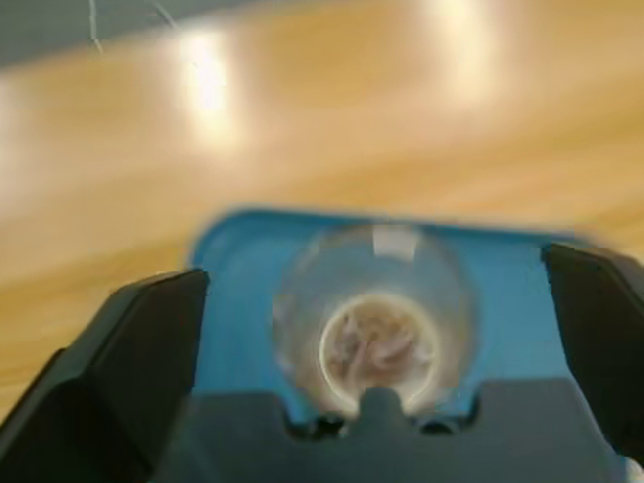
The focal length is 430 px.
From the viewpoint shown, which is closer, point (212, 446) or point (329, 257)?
point (212, 446)

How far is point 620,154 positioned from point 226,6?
4.484ft

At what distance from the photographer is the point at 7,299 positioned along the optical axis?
27.0 cm

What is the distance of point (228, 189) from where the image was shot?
27.5cm

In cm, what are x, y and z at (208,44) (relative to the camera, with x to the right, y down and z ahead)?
(-7.4, -12.9, 31.6)

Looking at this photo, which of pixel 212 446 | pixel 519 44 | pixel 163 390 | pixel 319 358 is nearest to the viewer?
pixel 212 446

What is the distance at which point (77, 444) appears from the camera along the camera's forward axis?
0.074 meters

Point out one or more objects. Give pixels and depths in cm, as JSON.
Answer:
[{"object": "tumbler", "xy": [373, 306], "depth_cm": 23.3}, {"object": "tray", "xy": [228, 257], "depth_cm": 25.8}]

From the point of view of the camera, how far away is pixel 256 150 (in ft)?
0.928

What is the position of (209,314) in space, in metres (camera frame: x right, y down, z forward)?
(-0.063, 0.041, 0.248)

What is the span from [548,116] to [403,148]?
0.092 m

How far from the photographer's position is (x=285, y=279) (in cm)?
24.8

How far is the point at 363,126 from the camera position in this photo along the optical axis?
0.278m

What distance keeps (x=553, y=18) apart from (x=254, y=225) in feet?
0.777

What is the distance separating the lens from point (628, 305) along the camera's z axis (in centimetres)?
7.5

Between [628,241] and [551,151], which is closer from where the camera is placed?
[628,241]

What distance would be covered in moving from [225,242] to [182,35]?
6.12 inches

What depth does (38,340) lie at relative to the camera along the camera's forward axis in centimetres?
25.8
